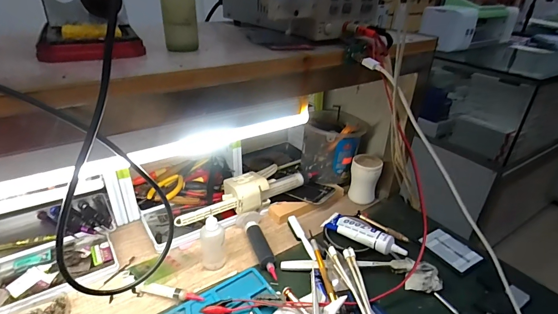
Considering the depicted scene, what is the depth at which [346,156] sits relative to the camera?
2.045ft

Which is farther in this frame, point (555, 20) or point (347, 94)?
point (555, 20)

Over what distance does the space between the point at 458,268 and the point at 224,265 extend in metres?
0.346

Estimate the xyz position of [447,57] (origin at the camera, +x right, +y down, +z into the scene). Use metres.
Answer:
(0.616, -0.366, 1.200)

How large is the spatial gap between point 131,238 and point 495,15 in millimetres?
1461

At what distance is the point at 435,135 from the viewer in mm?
1194

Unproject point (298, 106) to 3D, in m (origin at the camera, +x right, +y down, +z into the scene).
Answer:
(0.024, -0.061, 0.398)

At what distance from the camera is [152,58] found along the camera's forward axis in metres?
0.351

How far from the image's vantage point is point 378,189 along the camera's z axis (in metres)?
0.638

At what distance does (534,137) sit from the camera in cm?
106.4

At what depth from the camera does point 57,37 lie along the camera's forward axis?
317 millimetres

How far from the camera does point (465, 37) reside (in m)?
1.135

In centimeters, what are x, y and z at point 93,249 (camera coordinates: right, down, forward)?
(-28.0, 14.0, 49.6)

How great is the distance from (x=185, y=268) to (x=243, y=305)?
11.3cm

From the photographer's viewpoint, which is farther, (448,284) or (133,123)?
(448,284)

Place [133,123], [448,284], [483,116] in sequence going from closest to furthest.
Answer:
[133,123] → [448,284] → [483,116]

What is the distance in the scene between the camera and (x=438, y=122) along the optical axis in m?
1.200

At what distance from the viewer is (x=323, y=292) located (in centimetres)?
43.6

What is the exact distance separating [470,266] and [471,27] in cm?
96.1

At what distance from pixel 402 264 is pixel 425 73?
0.971ft

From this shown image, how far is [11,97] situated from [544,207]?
8.438ft

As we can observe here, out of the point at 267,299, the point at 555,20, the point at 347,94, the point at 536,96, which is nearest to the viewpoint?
the point at 267,299

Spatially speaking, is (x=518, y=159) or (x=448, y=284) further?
(x=518, y=159)
